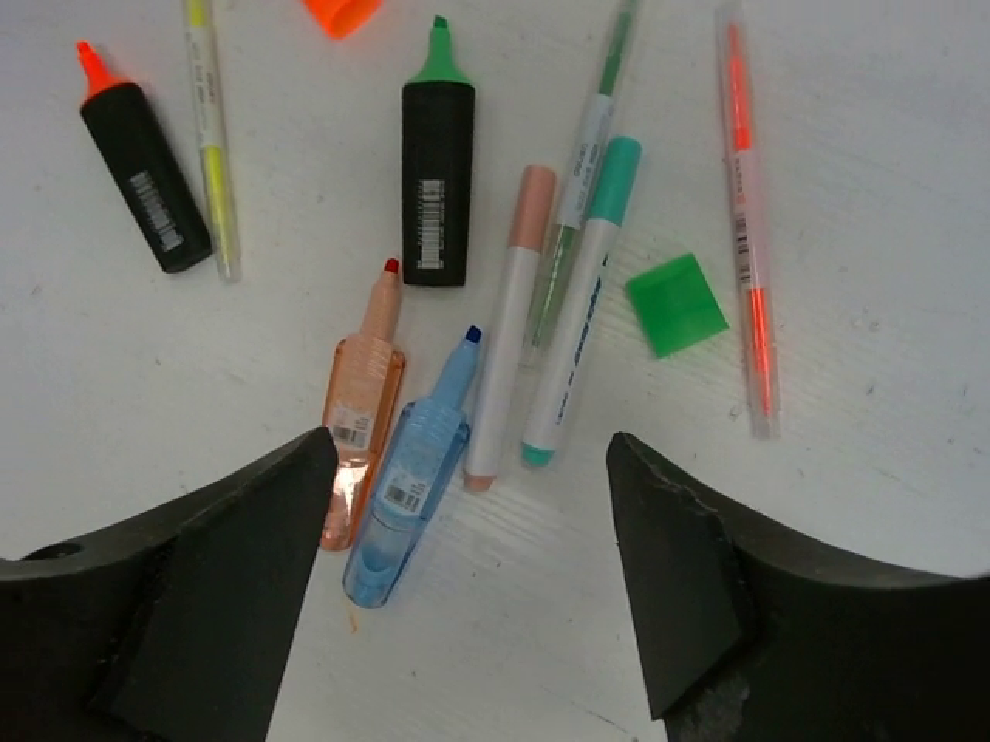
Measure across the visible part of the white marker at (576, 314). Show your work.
Real span ≈ 12.4 cm
Endpoints: (534, 466), (627, 137)
Span in the image = √((627 − 534)² + (466 − 137)²) = 342 px
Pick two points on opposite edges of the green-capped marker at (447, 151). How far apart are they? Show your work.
Real span ≈ 2.6 cm
Endpoints: (402, 151), (472, 151)
Span in the image = 472 − 402 = 70 px
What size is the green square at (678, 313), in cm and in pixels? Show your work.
Real span ≈ 2.9 cm
Endpoints: (658, 268), (693, 344)
Span in the image = √((693 − 658)² + (344 − 268)²) = 84 px
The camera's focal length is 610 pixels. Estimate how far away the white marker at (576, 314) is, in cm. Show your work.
Depth = focal length × real span / span in the image = 610 × 12.4 / 342 = 22.1 cm
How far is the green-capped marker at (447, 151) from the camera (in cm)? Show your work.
Depth = focal length × real span / span in the image = 610 × 2.6 / 70 = 22.7 cm
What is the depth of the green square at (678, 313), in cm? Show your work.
Depth = focal length × real span / span in the image = 610 × 2.9 / 84 = 21.1 cm
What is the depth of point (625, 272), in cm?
22.6
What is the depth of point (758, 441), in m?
0.220
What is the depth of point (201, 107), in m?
0.244
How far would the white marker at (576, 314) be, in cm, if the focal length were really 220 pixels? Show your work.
Depth = focal length × real span / span in the image = 220 × 12.4 / 342 = 8.0 cm
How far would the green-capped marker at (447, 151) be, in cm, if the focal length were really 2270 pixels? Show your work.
Depth = focal length × real span / span in the image = 2270 × 2.6 / 70 = 84.3 cm
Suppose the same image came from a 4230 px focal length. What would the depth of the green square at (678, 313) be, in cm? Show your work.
Depth = focal length × real span / span in the image = 4230 × 2.9 / 84 = 146.0 cm
